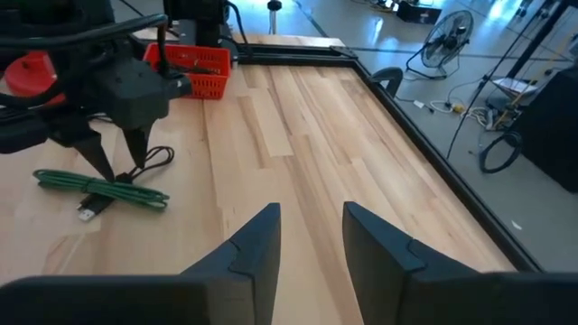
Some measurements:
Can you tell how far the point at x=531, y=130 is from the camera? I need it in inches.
80.8

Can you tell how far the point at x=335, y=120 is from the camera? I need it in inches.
22.8

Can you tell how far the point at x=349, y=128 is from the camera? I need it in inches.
22.4

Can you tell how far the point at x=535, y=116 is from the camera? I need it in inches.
79.4

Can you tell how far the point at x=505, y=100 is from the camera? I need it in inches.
101.9

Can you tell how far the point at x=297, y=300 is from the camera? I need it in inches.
12.6

